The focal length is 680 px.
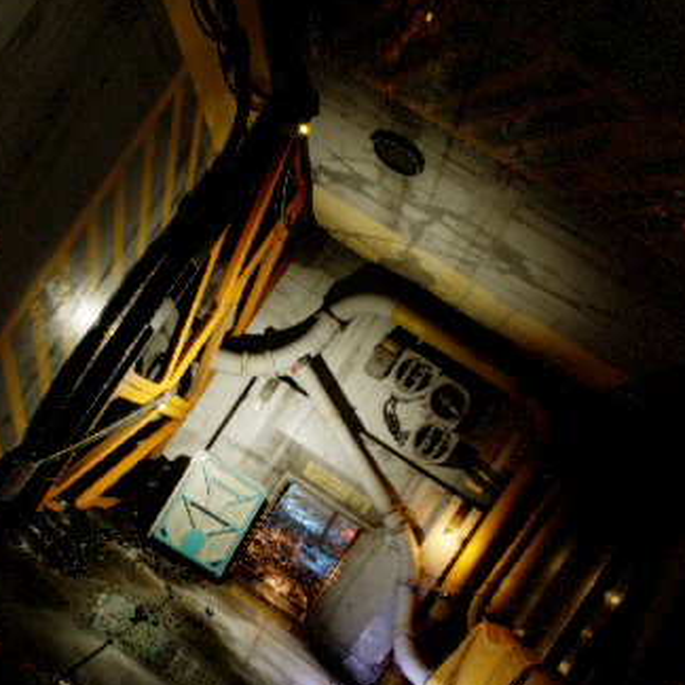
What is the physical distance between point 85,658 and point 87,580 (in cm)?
219

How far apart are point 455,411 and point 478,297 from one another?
7.46 ft

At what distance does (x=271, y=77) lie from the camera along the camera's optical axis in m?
8.41

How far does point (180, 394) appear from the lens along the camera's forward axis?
547 inches

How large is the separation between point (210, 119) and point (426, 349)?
7.78m

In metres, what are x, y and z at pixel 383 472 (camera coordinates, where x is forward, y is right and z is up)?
(13.35, 0.77, -2.63)

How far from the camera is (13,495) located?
7.63m

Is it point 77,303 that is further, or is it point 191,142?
point 191,142

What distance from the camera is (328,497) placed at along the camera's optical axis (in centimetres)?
1376

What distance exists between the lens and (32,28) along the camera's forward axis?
451 centimetres

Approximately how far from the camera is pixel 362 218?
1266 centimetres

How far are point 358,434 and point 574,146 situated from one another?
739 cm

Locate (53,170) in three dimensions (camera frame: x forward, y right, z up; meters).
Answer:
(5.45, -2.35, 1.37)

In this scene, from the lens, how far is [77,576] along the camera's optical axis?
8.34m

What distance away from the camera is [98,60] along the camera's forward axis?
17.4ft

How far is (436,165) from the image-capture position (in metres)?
9.47

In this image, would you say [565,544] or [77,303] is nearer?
[77,303]

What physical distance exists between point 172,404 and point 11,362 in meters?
6.46

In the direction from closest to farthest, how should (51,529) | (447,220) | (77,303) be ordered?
(77,303) < (51,529) < (447,220)

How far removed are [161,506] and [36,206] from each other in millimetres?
9049

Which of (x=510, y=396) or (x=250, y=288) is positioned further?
(x=250, y=288)

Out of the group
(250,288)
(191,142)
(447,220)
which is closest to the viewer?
(191,142)

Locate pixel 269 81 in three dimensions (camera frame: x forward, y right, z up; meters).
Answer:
(8.42, -0.92, 3.03)
